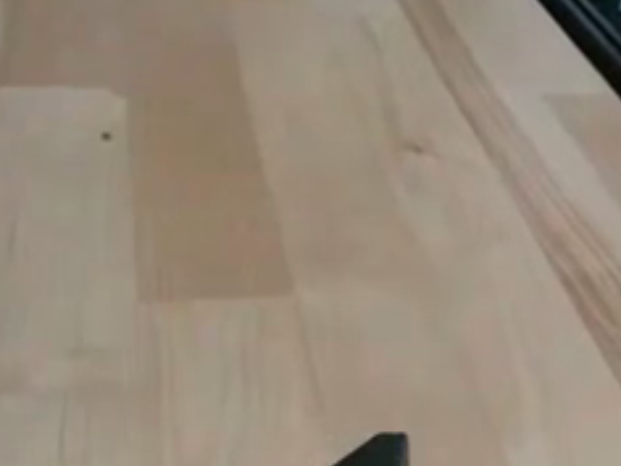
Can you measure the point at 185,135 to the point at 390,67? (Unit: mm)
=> 120
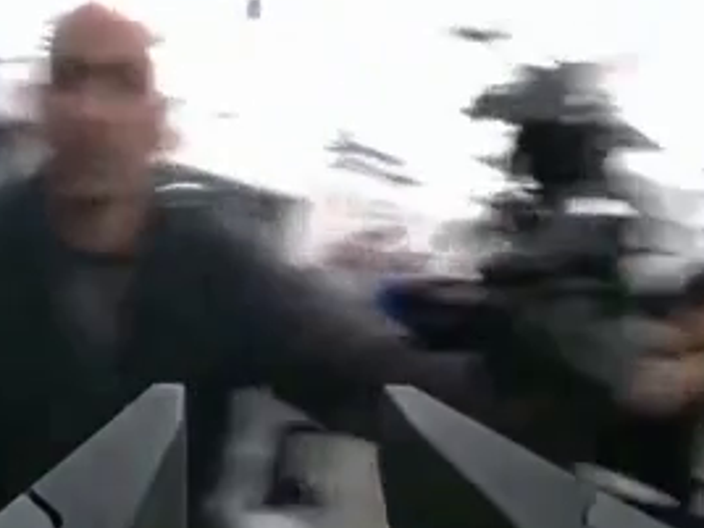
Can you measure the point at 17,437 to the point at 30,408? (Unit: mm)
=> 25
